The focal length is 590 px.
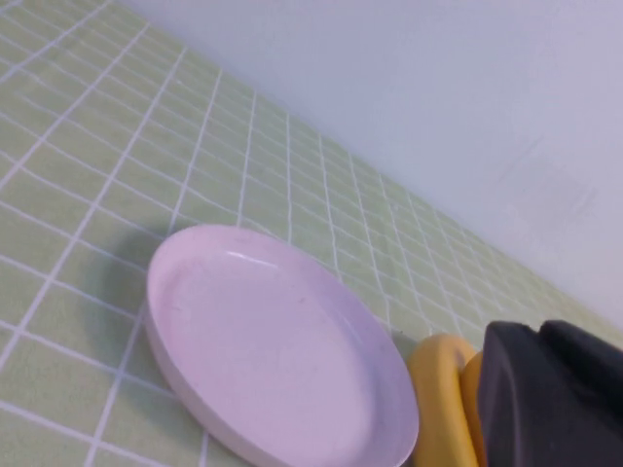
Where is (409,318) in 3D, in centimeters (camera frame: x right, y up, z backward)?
(8.7, -6.2, -50.9)

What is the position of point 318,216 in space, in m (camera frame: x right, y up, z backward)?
(0.010, 0.029, -0.560)

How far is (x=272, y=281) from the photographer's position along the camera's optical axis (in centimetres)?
41.4

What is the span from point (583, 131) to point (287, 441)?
0.618 m

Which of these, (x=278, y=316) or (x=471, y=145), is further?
(x=471, y=145)

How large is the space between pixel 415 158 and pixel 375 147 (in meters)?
0.055

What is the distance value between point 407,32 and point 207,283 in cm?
45.4

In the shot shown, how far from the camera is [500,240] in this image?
83.6cm

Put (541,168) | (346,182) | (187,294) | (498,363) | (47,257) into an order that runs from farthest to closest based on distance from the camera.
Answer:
(541,168) → (346,182) → (187,294) → (47,257) → (498,363)

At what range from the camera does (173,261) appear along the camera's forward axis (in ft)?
1.157

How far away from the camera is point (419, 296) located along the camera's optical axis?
55.9 centimetres

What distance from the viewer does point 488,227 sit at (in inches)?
32.57

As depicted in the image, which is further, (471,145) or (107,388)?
(471,145)

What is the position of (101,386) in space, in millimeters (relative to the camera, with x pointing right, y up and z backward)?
(-93, -63, -267)

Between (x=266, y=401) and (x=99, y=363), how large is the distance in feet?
0.301

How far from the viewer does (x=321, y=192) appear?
61.4cm

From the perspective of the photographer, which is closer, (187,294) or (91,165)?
(187,294)

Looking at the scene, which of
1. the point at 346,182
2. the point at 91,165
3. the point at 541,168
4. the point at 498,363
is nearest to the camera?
the point at 498,363

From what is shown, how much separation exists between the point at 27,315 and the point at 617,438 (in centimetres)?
25.9

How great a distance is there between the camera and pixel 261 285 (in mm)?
403

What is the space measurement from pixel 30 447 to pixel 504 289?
0.613 metres

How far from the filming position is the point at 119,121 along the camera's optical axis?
469mm

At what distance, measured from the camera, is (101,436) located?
248 millimetres
